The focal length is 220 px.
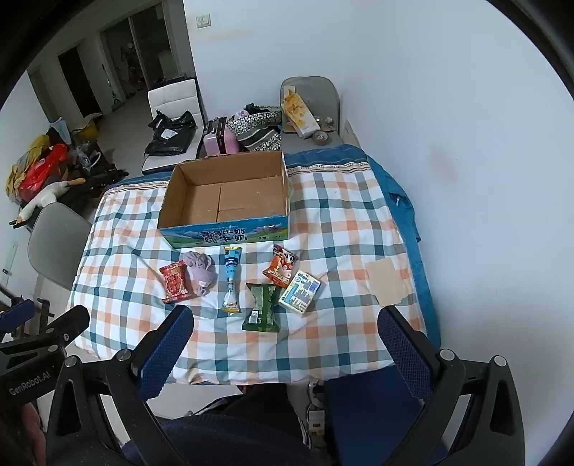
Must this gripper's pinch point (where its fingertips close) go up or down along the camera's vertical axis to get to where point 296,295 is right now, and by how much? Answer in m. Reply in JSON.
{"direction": "down", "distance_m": 0.080}

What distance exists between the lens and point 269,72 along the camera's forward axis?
1104mm

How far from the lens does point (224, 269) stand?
0.538m

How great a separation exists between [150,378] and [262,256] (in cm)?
49.3

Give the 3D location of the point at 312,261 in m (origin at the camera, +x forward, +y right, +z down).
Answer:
(0.559, 0.069, 0.049)

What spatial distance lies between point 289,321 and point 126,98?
211.41 inches

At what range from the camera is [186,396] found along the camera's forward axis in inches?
36.51

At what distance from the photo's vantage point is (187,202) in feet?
2.097

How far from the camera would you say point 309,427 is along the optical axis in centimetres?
56.3

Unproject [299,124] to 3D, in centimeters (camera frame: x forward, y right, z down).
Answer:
(121.4, 8.2, -72.0)

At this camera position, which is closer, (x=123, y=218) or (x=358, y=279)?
(x=358, y=279)

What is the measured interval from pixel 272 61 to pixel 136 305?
144.3 cm

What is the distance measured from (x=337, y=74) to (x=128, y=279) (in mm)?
1537

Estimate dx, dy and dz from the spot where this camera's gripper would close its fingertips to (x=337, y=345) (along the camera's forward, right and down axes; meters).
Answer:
(0.329, 0.117, 0.200)

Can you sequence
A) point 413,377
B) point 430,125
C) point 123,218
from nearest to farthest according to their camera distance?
point 413,377
point 430,125
point 123,218

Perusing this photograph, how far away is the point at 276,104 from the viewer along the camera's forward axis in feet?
4.283

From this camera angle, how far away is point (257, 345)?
1.479ft

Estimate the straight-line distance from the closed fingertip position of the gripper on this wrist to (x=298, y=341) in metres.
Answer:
0.384

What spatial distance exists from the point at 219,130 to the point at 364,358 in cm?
141.0

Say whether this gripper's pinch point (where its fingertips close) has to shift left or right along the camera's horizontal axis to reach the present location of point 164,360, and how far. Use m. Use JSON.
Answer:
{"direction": "left", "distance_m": 0.054}

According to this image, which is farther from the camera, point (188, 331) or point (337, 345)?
point (337, 345)

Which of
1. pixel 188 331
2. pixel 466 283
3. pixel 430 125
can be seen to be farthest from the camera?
pixel 430 125

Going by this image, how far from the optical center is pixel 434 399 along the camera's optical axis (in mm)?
44

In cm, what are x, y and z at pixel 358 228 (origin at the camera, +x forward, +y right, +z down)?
(58.6, 20.1, -3.8)

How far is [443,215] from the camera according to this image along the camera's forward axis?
1.532 feet

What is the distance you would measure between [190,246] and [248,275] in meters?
0.179

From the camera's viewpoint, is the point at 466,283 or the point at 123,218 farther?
the point at 123,218
